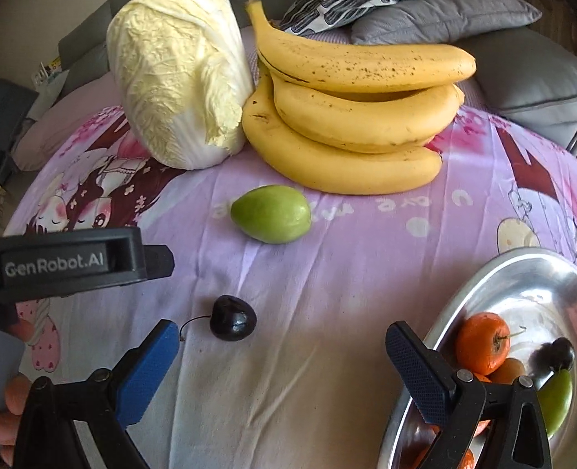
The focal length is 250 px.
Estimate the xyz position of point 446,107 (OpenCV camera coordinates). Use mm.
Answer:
(124, -101, 149)

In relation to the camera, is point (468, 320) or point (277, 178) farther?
point (277, 178)

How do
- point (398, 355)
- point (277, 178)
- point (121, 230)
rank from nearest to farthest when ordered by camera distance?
point (121, 230), point (398, 355), point (277, 178)

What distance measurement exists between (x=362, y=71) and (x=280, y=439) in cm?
23.1

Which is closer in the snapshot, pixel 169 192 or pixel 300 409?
pixel 300 409

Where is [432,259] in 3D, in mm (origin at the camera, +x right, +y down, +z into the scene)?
(97, 15, 148)

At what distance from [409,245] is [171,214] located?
0.616ft

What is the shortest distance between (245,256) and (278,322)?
0.051 m

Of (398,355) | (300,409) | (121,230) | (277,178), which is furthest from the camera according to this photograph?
(277,178)

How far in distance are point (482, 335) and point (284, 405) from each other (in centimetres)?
11.6

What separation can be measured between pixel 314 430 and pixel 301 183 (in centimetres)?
16.9

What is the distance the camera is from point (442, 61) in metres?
0.125

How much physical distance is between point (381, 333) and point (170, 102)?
0.640 feet

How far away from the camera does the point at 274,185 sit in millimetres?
164

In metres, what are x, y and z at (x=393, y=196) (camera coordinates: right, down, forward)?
(0.082, -0.030, 0.184)

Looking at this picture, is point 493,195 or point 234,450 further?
point 493,195

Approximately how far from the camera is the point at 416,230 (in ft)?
0.531

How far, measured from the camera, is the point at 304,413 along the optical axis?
0.113 metres

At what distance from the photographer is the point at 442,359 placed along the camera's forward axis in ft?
0.233

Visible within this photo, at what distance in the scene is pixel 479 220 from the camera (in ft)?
0.519

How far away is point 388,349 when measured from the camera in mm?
101

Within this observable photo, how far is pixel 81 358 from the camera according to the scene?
0.137 metres

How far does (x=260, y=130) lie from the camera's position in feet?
0.585
